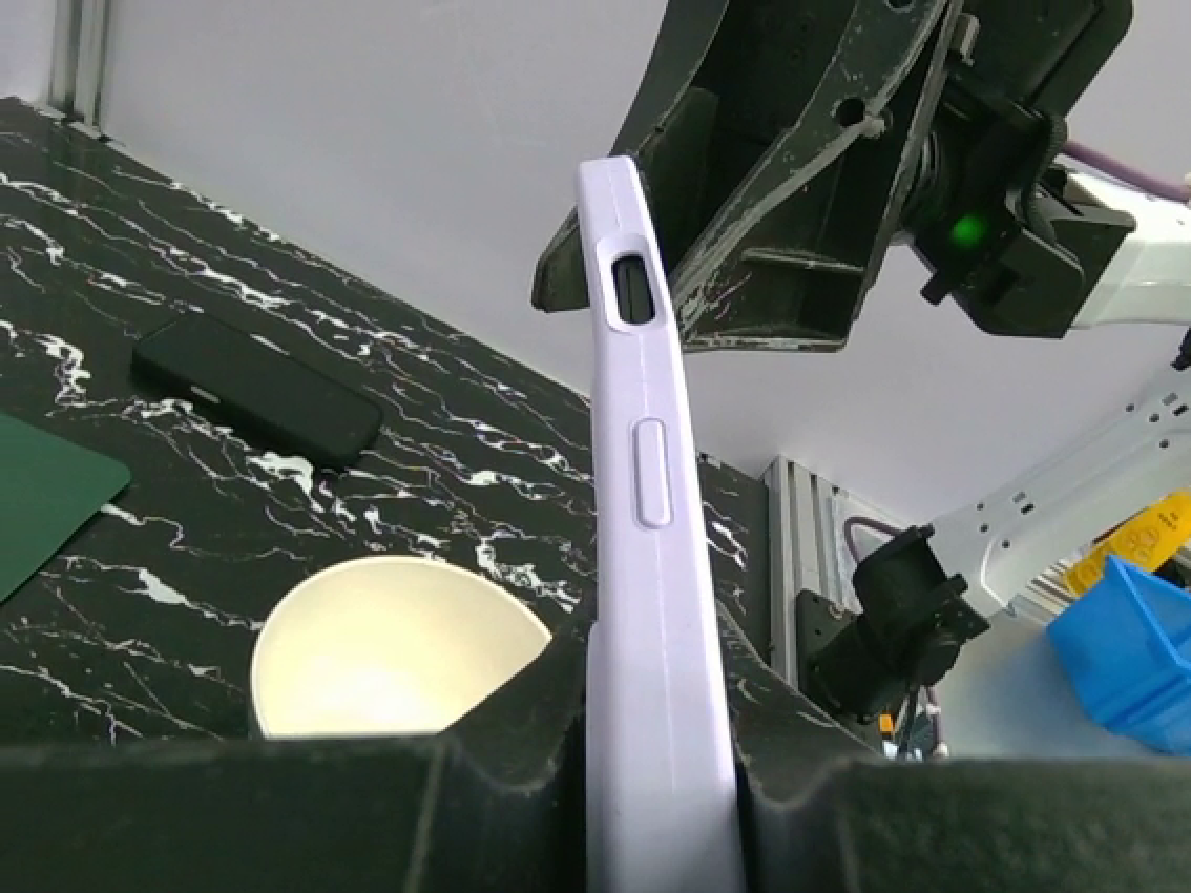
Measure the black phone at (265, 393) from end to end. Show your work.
Actual size ≈ 15.4 cm
Edge pixels: (153, 332), (364, 448)
Size in pixels = √((364 - 153)² + (448 - 332)²) = 241 px
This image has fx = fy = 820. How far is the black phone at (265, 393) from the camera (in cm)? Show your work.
Distance from the camera = focal length · actual size / size in pixels = 820 · 15.4 / 241 = 52.4 cm
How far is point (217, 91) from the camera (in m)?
0.704
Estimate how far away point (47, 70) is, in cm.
68.7
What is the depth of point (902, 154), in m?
0.223
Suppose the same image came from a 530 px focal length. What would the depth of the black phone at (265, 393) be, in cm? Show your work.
Distance from the camera = focal length · actual size / size in pixels = 530 · 15.4 / 241 = 33.9 cm
